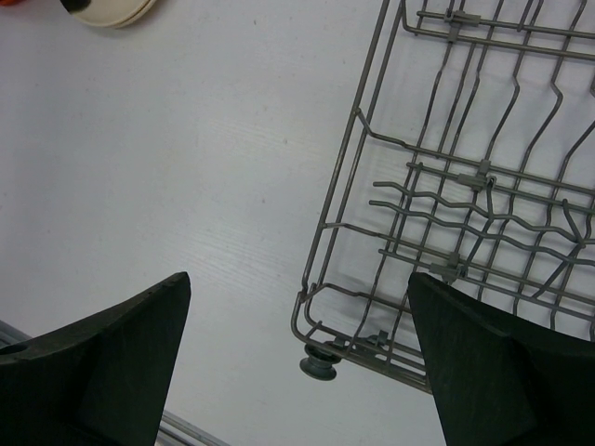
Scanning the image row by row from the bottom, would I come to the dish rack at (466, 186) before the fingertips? no
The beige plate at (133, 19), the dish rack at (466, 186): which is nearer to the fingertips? dish rack
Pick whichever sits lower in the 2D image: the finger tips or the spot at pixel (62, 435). the spot at pixel (62, 435)
